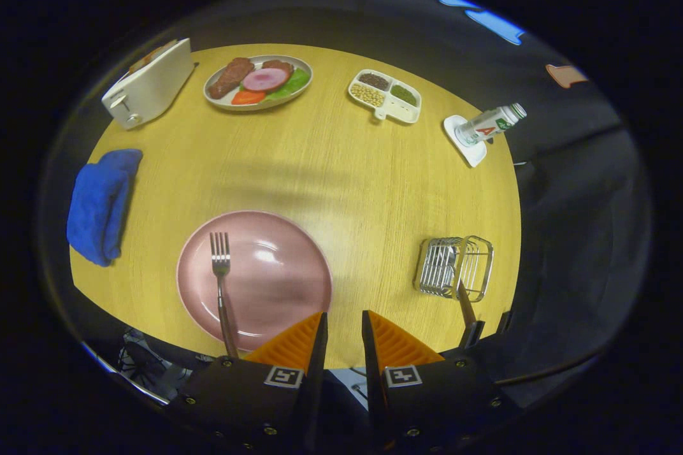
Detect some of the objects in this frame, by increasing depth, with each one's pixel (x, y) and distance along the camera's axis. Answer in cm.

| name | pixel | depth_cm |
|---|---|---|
| silver fork | [220, 246] | 23.6 |
| pink plate | [278, 277] | 26.3 |
| green lettuce | [293, 83] | 28.3 |
| metal wire basket | [443, 262] | 31.6 |
| white bottle | [487, 124] | 31.7 |
| white divided tray | [397, 109] | 36.2 |
| white coaster | [474, 154] | 42.6 |

